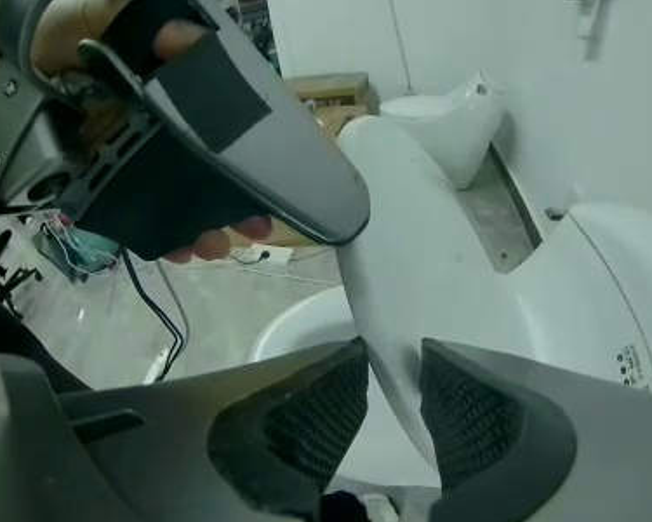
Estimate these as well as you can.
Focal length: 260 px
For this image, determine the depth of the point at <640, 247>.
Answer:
17.4cm
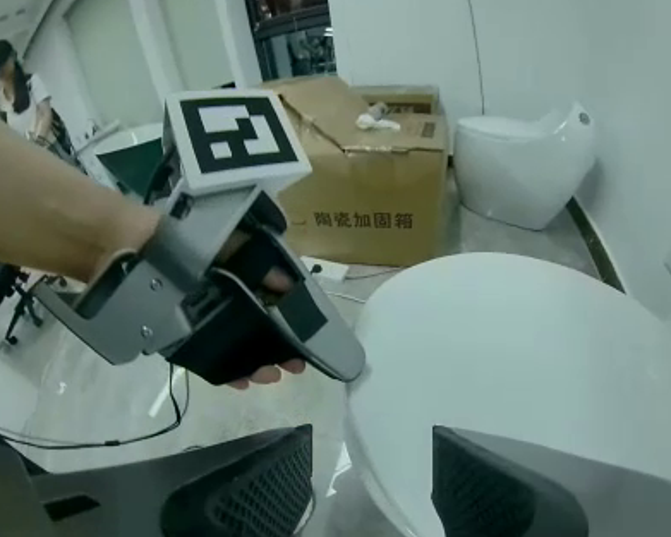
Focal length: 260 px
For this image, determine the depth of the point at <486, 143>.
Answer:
97.1cm
